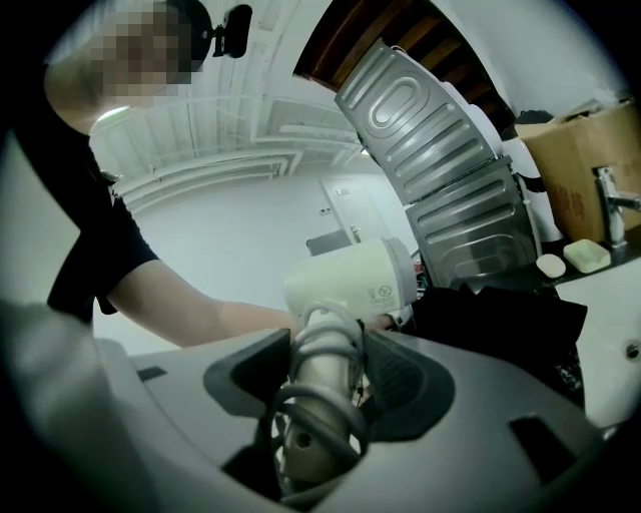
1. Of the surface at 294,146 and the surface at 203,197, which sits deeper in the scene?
the surface at 294,146
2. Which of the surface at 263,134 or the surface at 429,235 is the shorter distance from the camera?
the surface at 429,235
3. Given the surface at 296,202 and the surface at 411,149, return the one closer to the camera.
the surface at 411,149
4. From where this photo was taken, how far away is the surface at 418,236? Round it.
around 0.7 m
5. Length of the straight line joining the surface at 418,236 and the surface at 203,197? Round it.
around 2.3 m
